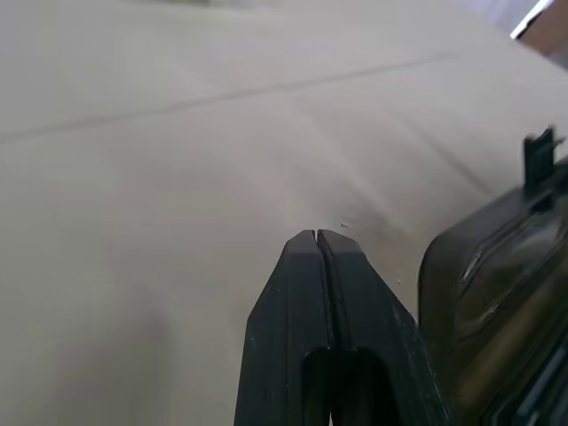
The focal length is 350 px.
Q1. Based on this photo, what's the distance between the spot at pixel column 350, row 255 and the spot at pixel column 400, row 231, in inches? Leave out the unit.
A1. 5.6

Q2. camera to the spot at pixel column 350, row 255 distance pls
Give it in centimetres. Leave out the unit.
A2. 7.5

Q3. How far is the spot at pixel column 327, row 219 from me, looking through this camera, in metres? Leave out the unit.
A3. 0.195

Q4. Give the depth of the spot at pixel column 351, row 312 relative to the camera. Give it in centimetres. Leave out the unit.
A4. 6.2

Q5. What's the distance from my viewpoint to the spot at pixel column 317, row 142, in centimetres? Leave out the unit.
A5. 24.1

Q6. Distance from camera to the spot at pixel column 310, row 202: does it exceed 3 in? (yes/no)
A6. Yes

